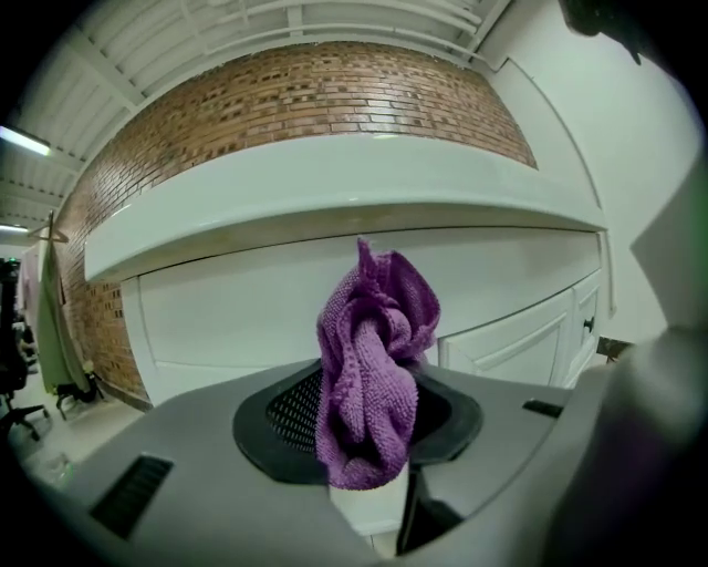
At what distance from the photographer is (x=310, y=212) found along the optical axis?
0.075 meters

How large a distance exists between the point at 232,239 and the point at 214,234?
14mm

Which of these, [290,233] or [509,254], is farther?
[509,254]

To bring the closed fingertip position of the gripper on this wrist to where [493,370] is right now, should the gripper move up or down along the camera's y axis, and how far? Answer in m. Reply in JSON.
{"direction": "down", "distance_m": 0.045}

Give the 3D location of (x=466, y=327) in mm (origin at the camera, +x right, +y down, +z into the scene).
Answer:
(98, 42, 127)

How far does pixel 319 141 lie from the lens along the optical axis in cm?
7.1

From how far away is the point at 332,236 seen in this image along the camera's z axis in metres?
0.115

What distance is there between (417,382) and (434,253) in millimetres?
93

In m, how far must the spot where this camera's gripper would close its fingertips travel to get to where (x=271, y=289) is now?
0.082

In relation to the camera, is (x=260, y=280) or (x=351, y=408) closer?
(x=351, y=408)

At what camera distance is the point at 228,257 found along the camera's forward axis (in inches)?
4.28

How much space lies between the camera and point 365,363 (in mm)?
75

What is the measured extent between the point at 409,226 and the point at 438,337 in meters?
0.091

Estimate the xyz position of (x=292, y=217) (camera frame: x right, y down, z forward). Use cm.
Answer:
(-3.1, -3.1, 7.7)

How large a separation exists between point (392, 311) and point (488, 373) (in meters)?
0.156

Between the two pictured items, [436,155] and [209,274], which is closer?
[436,155]

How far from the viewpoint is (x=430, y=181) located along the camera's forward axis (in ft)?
0.252

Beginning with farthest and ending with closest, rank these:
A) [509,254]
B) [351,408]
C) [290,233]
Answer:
[509,254]
[290,233]
[351,408]

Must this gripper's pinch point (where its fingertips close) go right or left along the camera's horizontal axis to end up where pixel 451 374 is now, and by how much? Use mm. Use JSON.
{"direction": "right", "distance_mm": 41}

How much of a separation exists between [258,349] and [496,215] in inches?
8.19

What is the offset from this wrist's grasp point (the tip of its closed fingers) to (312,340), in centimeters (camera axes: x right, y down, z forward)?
(-3.9, -0.9, 0.6)

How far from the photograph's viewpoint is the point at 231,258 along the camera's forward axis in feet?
0.358

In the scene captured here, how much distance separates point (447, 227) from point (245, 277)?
6.40 inches

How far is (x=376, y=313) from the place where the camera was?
0.275 ft

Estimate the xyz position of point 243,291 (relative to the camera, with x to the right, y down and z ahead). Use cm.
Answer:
(-8.2, 0.9, 11.1)

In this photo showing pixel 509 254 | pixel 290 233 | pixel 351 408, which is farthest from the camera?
pixel 509 254

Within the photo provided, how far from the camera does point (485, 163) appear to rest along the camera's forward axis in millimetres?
81
